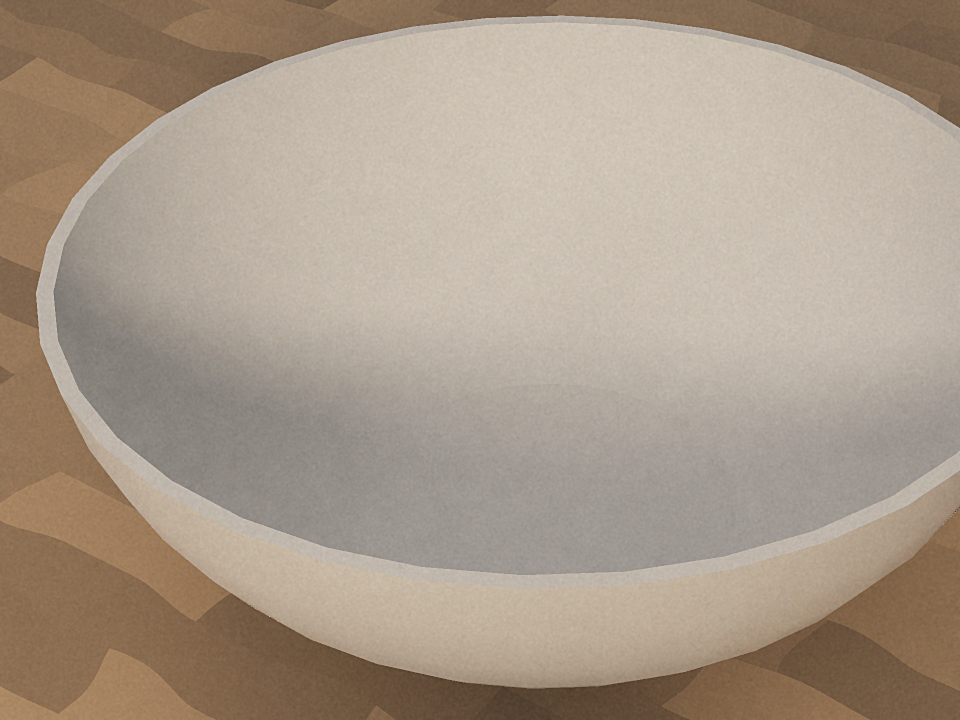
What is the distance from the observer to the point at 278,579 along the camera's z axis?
0.35 meters

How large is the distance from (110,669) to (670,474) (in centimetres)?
11.3

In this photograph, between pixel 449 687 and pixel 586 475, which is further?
pixel 586 475

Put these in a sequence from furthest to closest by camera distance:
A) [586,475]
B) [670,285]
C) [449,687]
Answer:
[670,285], [586,475], [449,687]

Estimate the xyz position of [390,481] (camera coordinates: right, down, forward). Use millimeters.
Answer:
(-17, 23, 445)

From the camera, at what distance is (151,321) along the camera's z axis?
1.438ft

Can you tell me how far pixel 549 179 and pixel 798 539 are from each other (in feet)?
0.52

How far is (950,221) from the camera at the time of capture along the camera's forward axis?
0.44 m

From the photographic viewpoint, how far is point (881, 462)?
1.398 feet

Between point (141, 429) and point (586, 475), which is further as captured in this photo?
point (586, 475)

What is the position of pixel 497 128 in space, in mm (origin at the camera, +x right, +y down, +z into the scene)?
(4, -49, 484)

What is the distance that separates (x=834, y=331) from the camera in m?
0.46

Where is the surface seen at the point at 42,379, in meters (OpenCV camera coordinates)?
(-0.091, 0.004, 0.482)

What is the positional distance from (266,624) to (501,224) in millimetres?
109

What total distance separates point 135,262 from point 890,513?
161 millimetres

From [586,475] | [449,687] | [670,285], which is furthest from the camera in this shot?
[670,285]

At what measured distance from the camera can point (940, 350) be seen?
0.43 meters

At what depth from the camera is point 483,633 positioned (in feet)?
1.14

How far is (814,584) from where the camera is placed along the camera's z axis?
35.1 cm

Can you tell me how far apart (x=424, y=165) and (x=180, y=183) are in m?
0.06

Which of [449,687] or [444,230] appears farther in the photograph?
[444,230]

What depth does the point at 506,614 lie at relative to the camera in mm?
341

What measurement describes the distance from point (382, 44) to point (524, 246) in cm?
5.1
